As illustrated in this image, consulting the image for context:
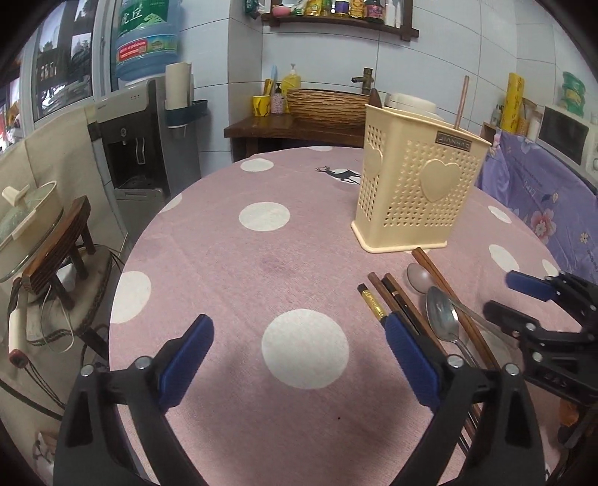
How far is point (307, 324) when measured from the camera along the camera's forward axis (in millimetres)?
185

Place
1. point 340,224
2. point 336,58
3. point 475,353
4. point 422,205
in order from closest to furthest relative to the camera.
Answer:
1. point 475,353
2. point 422,205
3. point 340,224
4. point 336,58

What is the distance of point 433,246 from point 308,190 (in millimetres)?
211

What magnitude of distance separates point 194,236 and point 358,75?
1.158 m

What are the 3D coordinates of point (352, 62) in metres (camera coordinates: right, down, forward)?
(0.267, -0.953, 0.843)

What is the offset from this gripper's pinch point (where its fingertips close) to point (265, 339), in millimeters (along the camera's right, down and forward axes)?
(-27, 36, 42)

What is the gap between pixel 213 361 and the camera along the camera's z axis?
0.154m

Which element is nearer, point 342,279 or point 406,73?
point 342,279

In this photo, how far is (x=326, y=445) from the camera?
0.110 metres

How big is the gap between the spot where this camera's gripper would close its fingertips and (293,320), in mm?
62

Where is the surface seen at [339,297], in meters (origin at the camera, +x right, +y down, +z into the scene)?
(0.037, 0.044, 0.207)

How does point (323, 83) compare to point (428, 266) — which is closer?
point (428, 266)

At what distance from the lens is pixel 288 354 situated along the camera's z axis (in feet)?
0.538

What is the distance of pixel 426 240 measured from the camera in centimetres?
25.9

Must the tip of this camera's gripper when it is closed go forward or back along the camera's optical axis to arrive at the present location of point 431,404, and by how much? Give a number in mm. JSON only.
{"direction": "back", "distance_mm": 76}

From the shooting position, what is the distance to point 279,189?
0.364 metres

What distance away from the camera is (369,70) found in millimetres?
802

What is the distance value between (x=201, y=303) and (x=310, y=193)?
239 millimetres

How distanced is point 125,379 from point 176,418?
0.357 ft

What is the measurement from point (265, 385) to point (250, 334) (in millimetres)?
46

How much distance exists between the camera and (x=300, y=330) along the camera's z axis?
0.593 ft

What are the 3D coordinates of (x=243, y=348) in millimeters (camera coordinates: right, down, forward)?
(-44, 77, 165)

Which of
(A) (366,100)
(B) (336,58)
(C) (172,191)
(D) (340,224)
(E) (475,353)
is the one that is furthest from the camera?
(B) (336,58)

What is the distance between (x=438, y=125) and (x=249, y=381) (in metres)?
0.262

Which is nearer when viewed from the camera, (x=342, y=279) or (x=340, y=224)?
(x=342, y=279)

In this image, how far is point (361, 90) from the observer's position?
93.6 cm

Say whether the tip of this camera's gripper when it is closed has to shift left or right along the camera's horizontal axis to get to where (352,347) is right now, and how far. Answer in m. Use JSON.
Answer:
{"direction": "right", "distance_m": 0.043}
